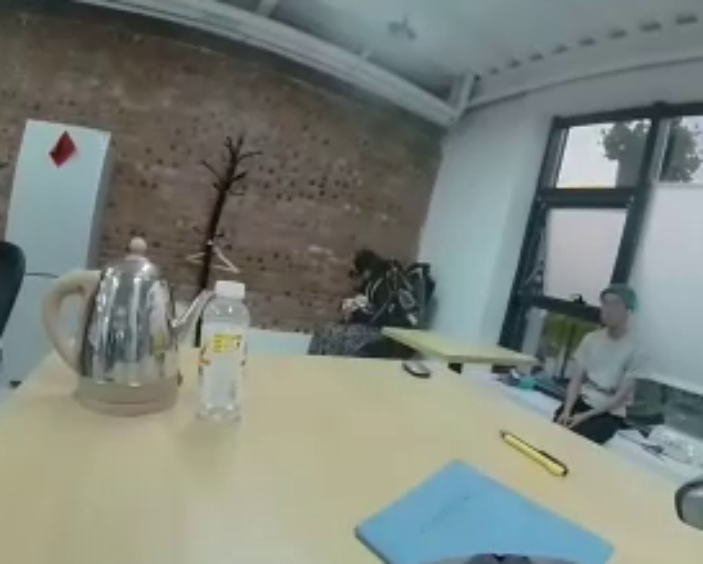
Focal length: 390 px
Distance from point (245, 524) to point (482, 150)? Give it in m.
3.60 metres
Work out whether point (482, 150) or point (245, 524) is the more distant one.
point (482, 150)
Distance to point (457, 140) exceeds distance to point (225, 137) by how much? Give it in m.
0.54 metres
